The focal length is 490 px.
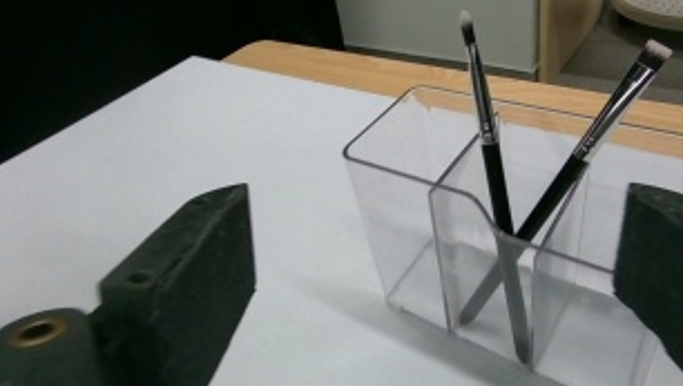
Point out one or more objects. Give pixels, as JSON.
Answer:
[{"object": "clear holder", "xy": [411, 237]}]

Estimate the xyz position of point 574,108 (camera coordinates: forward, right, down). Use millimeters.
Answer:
(385, 195, -71)

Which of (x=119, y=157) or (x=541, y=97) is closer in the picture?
(x=541, y=97)

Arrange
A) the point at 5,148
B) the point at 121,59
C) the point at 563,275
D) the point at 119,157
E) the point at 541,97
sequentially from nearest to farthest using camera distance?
1. the point at 563,275
2. the point at 541,97
3. the point at 119,157
4. the point at 5,148
5. the point at 121,59

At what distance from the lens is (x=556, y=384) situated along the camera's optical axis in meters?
0.207

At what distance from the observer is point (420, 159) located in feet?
0.772

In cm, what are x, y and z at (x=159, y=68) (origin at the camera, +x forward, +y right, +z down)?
(141.6, -50.7, -35.4)

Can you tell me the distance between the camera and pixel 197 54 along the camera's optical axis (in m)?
1.490

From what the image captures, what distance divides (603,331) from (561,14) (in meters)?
1.459

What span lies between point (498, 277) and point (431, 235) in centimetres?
3.1

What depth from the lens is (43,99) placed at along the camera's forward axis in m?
1.213

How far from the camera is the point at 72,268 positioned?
34.5 centimetres

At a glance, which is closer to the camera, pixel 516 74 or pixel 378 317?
pixel 378 317

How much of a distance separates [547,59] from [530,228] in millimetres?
1377

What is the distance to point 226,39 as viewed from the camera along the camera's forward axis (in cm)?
154.2

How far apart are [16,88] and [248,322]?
116.0cm

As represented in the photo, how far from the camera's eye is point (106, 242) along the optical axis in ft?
1.181

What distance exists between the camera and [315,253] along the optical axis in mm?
303
